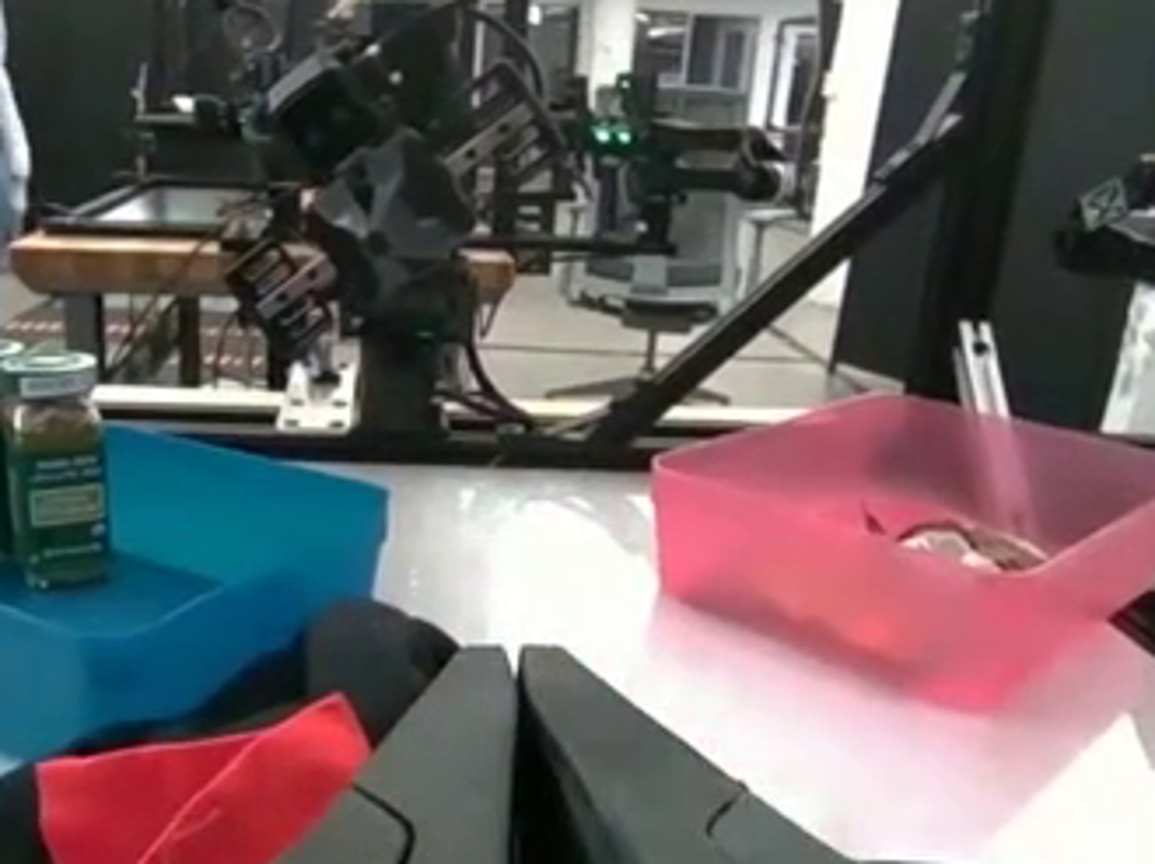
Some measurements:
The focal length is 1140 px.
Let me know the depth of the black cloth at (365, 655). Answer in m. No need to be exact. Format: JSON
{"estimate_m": 0.35}
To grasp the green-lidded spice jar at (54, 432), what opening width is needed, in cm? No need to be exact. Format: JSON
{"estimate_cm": 4}
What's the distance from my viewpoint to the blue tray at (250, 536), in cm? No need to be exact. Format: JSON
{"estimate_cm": 56}
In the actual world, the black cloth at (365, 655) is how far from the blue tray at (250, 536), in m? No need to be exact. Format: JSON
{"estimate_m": 0.22}
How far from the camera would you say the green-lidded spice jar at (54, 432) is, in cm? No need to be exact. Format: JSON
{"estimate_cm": 53}
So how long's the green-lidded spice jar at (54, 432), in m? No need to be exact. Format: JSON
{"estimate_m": 0.11}
